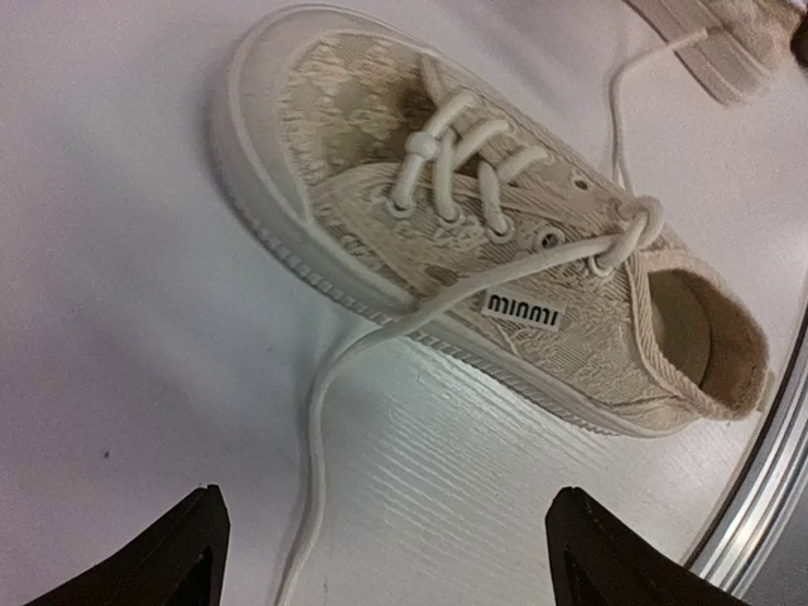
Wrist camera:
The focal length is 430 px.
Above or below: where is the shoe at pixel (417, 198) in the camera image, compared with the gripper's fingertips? above
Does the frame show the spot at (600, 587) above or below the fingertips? below
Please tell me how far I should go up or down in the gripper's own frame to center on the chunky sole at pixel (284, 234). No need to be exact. up 4 cm
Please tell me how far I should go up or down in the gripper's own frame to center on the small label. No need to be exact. up 3 cm
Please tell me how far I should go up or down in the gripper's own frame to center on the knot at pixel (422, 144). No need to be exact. up 7 cm
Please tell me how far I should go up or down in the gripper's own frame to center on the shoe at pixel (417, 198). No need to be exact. up 6 cm
